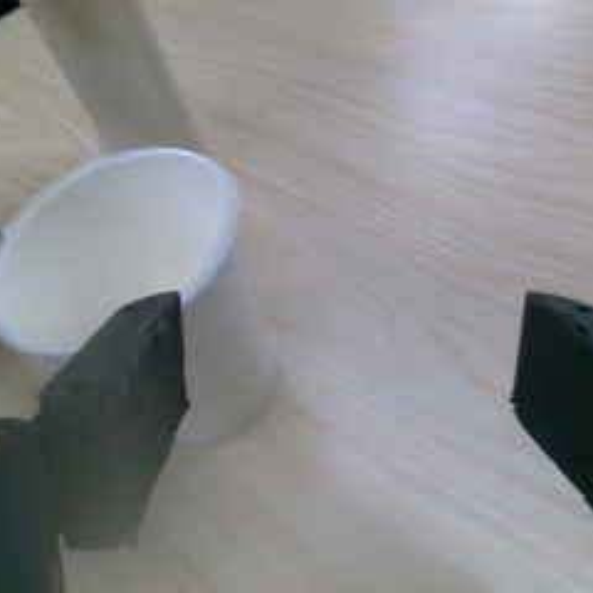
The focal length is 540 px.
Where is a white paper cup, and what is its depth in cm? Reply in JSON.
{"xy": [127, 235], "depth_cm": 18.3}
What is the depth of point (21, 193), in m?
0.341
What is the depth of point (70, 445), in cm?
6.6
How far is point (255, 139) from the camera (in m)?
0.324
